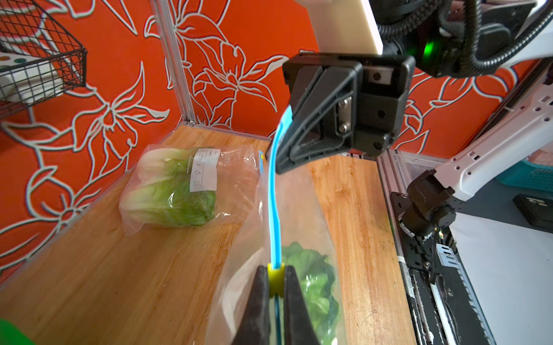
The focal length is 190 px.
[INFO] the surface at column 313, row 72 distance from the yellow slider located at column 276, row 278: 14.1 cm.
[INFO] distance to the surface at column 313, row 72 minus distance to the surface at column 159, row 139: -51.7 cm.
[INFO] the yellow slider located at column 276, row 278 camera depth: 8.8 cm.
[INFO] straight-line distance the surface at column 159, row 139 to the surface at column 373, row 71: 71.8 cm.
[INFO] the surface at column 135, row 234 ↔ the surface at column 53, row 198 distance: 18.4 cm.
